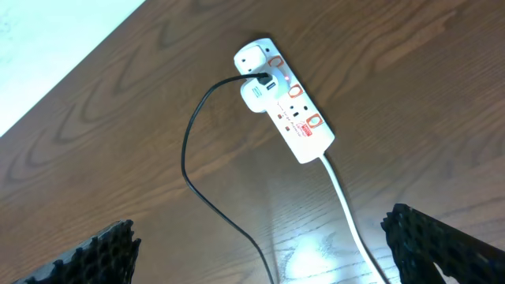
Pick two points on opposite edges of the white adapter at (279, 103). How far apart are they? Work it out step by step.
Actual span: about 20.7 cm
Edges: (242, 47), (316, 157)
Span in pixels = sqrt((316 - 242)^2 + (157 - 47)^2) = 133 px
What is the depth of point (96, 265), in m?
0.072
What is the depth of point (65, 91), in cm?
55.6
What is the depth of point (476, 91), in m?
0.339
